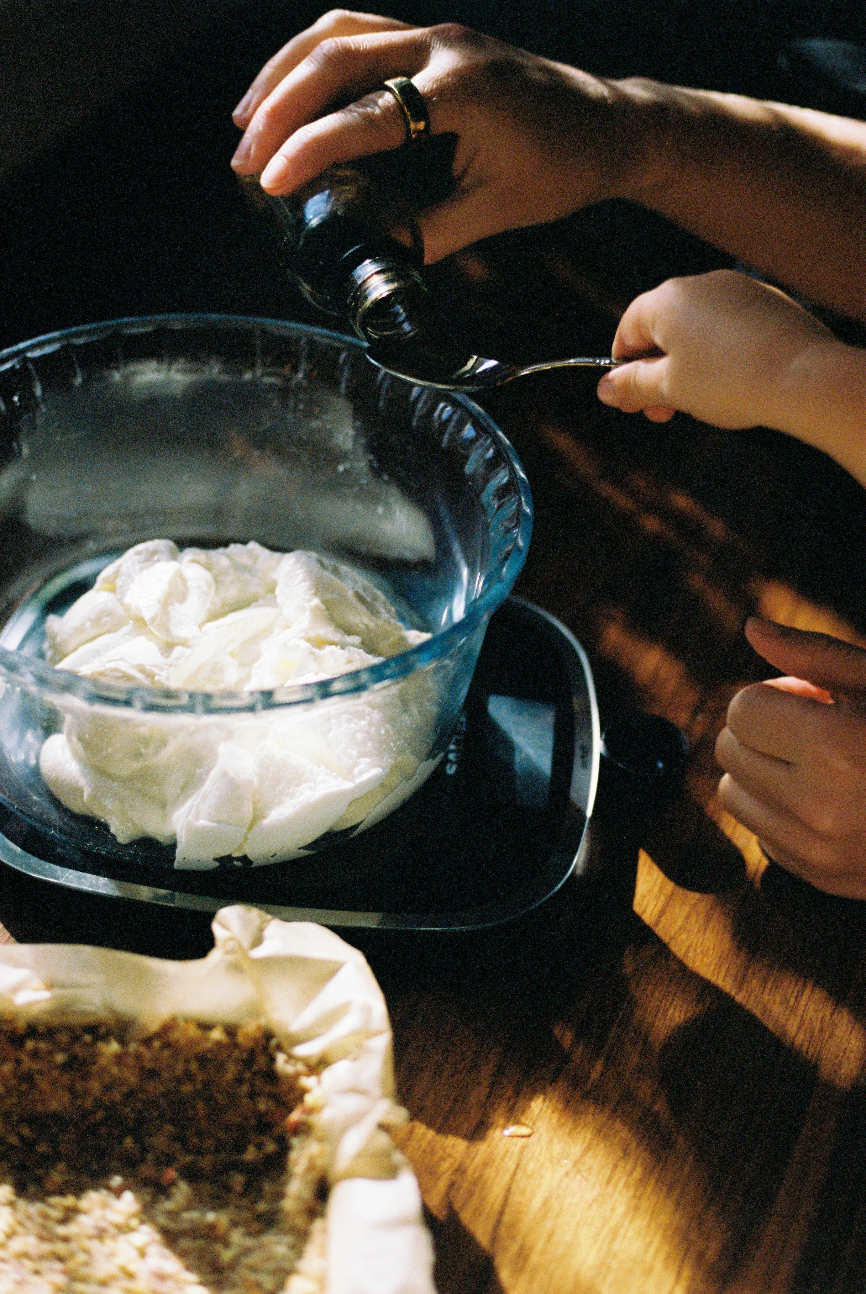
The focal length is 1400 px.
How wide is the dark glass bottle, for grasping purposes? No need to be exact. 58 mm
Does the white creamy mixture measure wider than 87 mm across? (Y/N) Y
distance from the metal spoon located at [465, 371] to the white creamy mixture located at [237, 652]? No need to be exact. 150 mm
